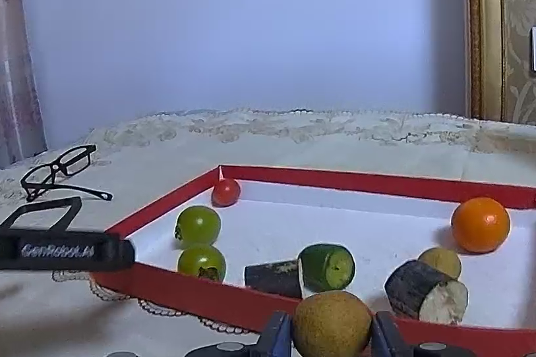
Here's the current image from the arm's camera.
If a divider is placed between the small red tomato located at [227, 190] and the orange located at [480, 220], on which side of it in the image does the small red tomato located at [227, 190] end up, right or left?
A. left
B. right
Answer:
A
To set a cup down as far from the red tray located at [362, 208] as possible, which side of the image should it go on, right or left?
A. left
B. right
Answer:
A
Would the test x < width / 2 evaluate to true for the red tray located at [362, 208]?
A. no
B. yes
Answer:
A
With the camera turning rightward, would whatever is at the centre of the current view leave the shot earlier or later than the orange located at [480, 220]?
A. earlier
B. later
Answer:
A
